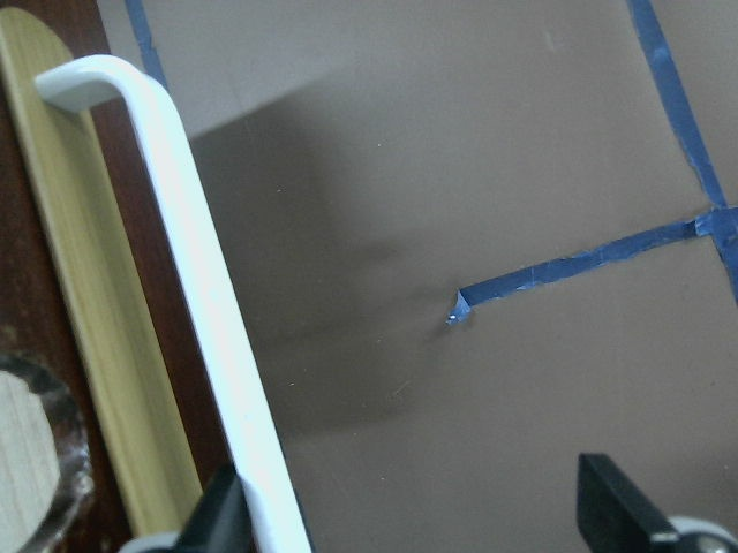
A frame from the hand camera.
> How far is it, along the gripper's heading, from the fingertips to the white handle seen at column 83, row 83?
Approximately 0.9 cm.
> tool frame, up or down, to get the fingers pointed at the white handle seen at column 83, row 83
It's up.
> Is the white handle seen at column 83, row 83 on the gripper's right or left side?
Left, judging by the image.
